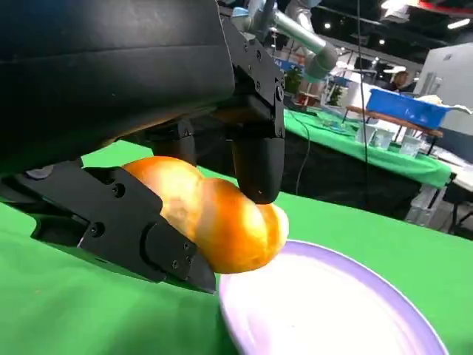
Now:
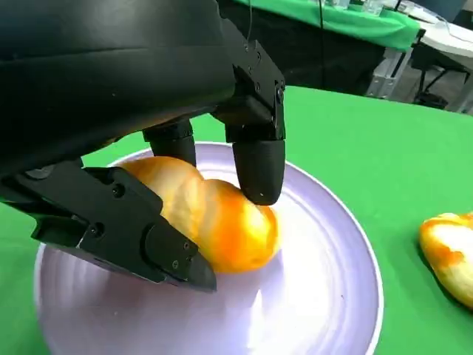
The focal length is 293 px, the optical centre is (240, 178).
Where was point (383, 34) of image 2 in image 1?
[419, 173]
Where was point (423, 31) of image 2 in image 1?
[455, 174]
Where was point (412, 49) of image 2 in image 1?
[446, 187]
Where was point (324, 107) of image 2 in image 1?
[376, 228]
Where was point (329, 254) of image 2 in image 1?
[404, 340]
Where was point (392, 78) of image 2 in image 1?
[428, 209]
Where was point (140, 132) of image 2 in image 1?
hidden
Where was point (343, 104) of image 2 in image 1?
[392, 227]
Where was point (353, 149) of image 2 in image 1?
[407, 265]
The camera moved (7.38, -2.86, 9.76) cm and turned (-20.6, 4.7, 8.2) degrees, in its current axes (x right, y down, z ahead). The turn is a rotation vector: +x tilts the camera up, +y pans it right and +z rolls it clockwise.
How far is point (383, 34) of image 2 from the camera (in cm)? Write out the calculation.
In image 1: (419, 173)
Lens distortion: small
Without the rotation = (419, 173) rotated by (20.6, -4.7, -8.2) degrees = (391, 39)
Shift in x = 391 - 383 = 8 px, too small to triangulate
Depth ≈ 74.3 cm
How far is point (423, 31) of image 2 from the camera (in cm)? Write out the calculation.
In image 1: (455, 174)
Lens distortion: small
Without the rotation = (455, 174) rotated by (20.6, -4.7, -8.2) degrees = (427, 36)
Shift in y = 36 - 31 = 5 px, too small to triangulate
Depth ≈ 76.9 cm
